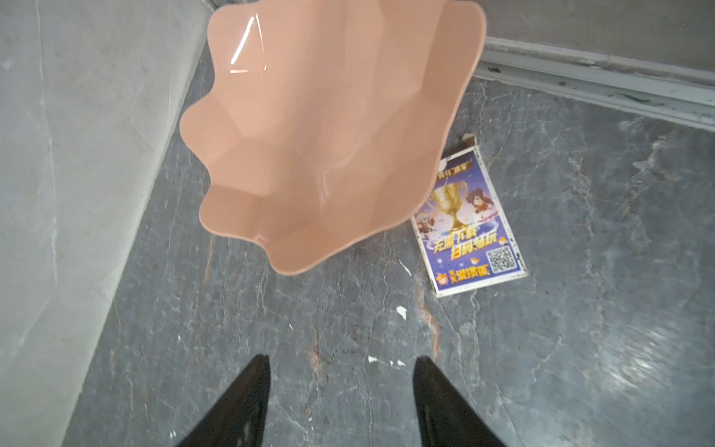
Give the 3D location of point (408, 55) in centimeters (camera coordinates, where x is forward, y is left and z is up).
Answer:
(19.2, -5.1, 12.1)

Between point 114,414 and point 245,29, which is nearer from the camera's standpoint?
point 245,29

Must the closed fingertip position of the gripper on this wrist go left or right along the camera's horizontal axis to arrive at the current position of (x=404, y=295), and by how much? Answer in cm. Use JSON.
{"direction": "right", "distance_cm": 5.3}

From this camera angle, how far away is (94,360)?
1.318ft

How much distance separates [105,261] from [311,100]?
40.2 cm

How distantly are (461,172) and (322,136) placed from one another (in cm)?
13.6

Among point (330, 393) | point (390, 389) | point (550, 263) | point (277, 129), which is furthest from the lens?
point (277, 129)

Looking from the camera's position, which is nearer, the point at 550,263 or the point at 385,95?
the point at 550,263

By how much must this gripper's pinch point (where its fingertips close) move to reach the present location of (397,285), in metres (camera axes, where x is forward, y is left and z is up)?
(0.117, -0.048, 0.001)

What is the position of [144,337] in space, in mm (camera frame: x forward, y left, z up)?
(352, 277, -150)

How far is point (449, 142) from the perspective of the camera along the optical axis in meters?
0.202

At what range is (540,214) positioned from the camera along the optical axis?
0.173 metres

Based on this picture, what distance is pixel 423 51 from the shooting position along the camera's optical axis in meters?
0.180

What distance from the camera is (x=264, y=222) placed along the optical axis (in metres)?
0.224

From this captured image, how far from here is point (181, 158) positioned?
13.69 inches

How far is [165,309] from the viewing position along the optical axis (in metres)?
0.336

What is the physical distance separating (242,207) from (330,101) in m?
0.129

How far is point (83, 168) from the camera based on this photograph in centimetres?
32.8

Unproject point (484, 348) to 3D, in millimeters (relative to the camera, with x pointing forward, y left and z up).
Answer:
(181, -103, -84)

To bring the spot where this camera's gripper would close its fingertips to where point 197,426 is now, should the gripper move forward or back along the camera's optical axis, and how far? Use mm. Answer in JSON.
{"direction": "back", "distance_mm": 33}

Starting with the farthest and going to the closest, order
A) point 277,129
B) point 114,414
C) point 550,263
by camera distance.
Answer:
1. point 114,414
2. point 277,129
3. point 550,263

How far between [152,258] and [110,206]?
0.100m

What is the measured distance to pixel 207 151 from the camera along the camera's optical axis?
24.5cm

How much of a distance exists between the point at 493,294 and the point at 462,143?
109 millimetres

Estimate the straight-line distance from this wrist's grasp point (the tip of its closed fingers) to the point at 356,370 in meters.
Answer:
0.145

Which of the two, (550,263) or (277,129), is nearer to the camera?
(550,263)

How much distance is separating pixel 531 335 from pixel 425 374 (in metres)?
0.135
